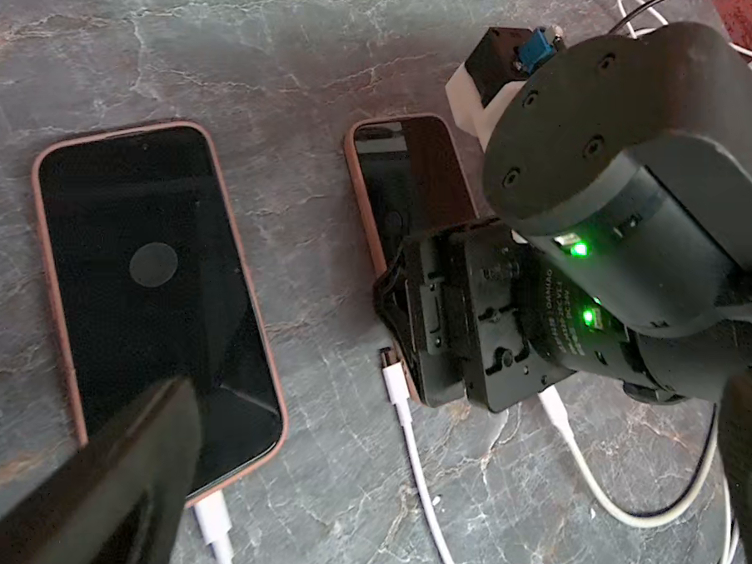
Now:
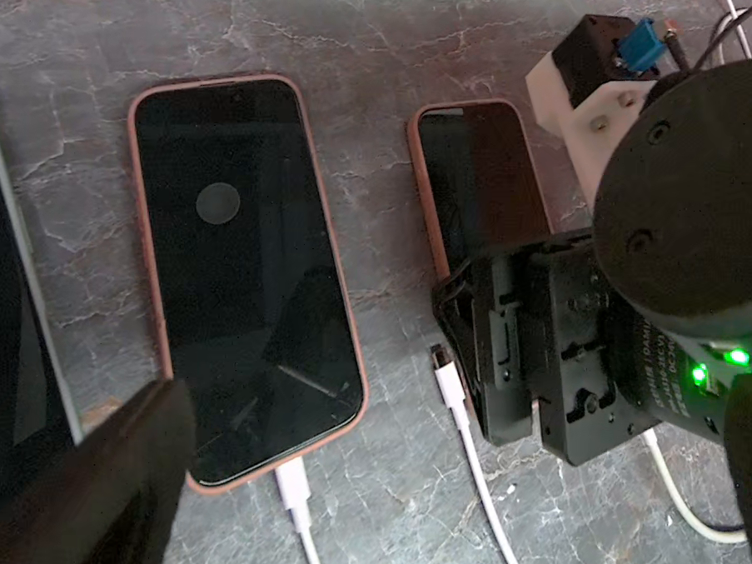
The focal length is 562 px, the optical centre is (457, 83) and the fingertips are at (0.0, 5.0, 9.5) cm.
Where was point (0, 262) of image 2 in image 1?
out of view
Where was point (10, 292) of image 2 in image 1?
out of view
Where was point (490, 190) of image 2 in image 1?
[426, 193]
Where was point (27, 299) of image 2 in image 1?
out of view
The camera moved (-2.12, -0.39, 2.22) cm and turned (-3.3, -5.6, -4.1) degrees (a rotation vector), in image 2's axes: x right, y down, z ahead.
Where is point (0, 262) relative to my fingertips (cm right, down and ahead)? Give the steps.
Match in image 1: out of view, so can't triangulate
Depth ≈ 19.5 cm
Right of the camera ≈ -15.9 cm
Down from the camera ≈ 5.8 cm
Offset = (right, down, depth) - fingertips = (-15.9, 5.8, 19.5) - (0.0, 5.0, 9.5) = (-15.9, 0.8, 10.0) cm
Would the fingertips close on that exact spot? no
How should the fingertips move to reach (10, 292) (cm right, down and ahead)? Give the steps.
Match in image 1: out of view, so can't triangulate
Depth ≈ 19.3 cm
Right of the camera ≈ -15.4 cm
Down from the camera ≈ 6.7 cm
Offset = (right, down, depth) - fingertips = (-15.4, 6.7, 19.3) - (0.0, 5.0, 9.5) = (-15.4, 1.7, 9.8) cm
Would the fingertips close on that exact spot? no
